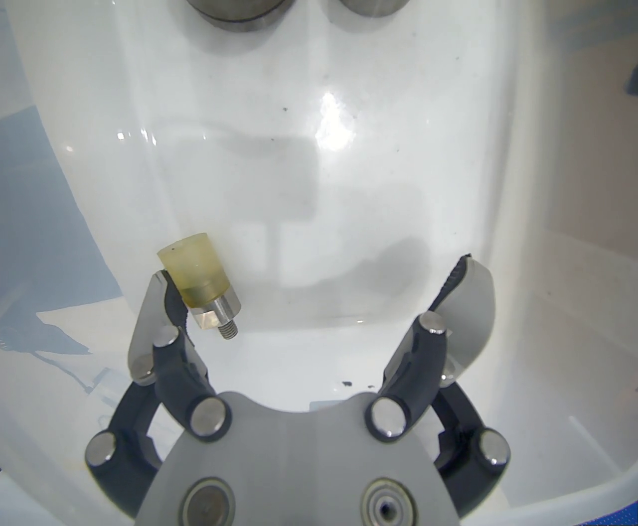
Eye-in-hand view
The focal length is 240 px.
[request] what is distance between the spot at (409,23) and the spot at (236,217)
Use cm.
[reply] roughly 11.8 centimetres
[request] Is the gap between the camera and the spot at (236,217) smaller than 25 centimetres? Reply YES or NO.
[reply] YES
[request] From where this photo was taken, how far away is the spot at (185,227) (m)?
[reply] roughly 0.128 metres
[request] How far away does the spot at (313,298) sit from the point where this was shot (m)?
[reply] roughly 0.146 metres
